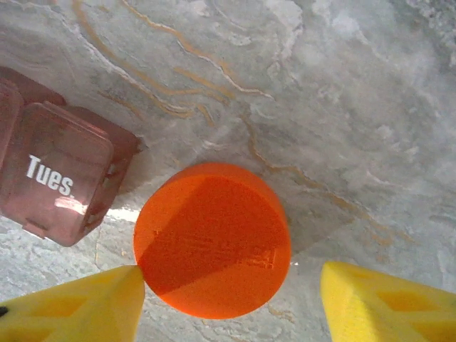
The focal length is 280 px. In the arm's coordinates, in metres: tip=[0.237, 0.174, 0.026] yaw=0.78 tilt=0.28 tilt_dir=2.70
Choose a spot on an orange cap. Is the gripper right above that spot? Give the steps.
Orange cap: at (213, 239)
Going straight down, the gripper lands at: (232, 276)
Gap right in the image ≈ -0.005 m
Gap up in the image ≈ 0.016 m
Image right, in the arm's axes = (cos(yaw), sin(yaw)) = (cos(0.78), sin(0.78)) = (0.711, 0.703)
Image up, in the arm's axes = (-sin(yaw), cos(yaw)) = (-0.703, 0.711)
Move = gap right · image right + gap up · image up = -0.005 · (0.711, 0.703) + 0.016 · (-0.703, 0.711) = (-0.015, 0.008) m
New position = tip + move = (0.237, 0.174) + (-0.015, 0.008) = (0.222, 0.182) m
Distance to move = √((-0.015)² + 0.008²) = 0.017 m
Lined up (within 0.02 m)? 0.017 < 0.02, so yes
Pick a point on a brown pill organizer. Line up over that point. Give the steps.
Brown pill organizer: at (56, 178)
Going straight down, the gripper lands at: (232, 276)
Gap right in the image ≈ -0.050 m
Gap up in the image ≈ 0.036 m
Image right, in the arm's axes = (cos(yaw), sin(yaw)) = (cos(0.78), sin(0.78)) = (0.711, 0.703)
Image up, in the arm's axes = (-sin(yaw), cos(yaw)) = (-0.703, 0.711)
Move = gap right · image right + gap up · image up = -0.050 · (0.711, 0.703) + 0.036 · (-0.703, 0.711) = (-0.061, -0.010) m
New position = tip + move = (0.237, 0.174) + (-0.061, -0.010) = (0.176, 0.164) m
Distance to move = √((-0.061)² + (-0.010)²) = 0.062 m
Lined up before the move (within 0.02 m)? 0.062 ≥ 0.02, so no
